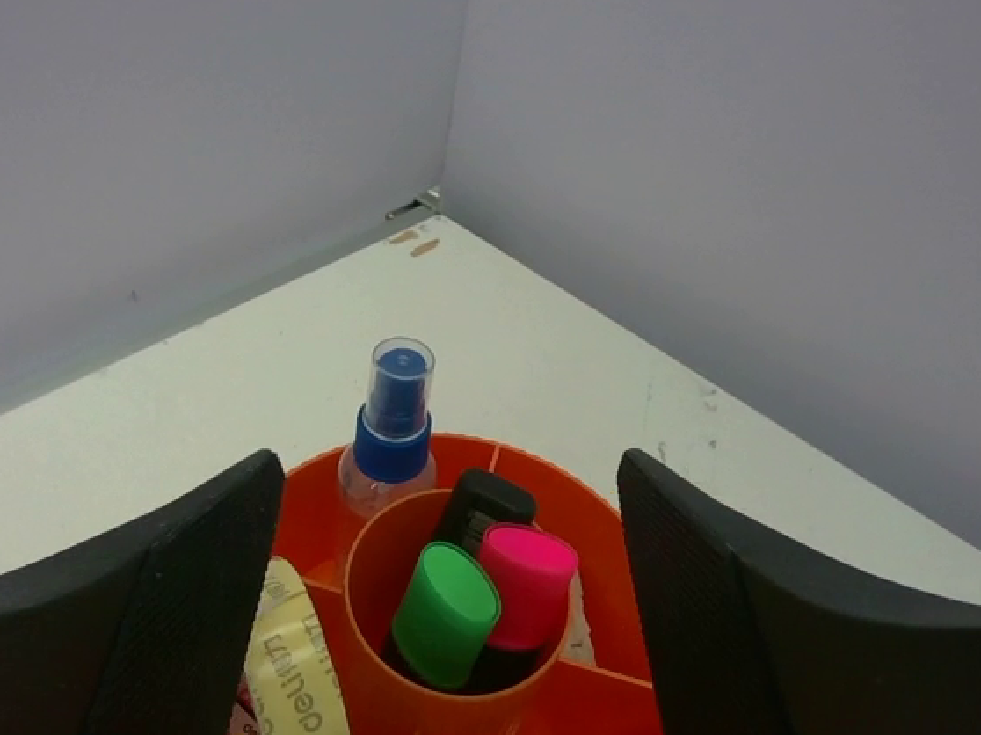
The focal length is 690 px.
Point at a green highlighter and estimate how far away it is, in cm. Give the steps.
Location: (447, 614)
Endpoints: (402, 600), (487, 636)
Span in pixels = √((487 - 402)² + (636 - 600)²) = 92 px
True span ≈ 2.4 cm
Depth = focal length · true span / span in pixels = 690 · 2.4 / 92 = 18.0 cm
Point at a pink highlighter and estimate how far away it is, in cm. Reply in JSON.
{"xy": [530, 565], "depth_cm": 17.5}
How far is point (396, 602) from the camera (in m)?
0.210
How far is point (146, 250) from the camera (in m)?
0.394
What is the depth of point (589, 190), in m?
0.492
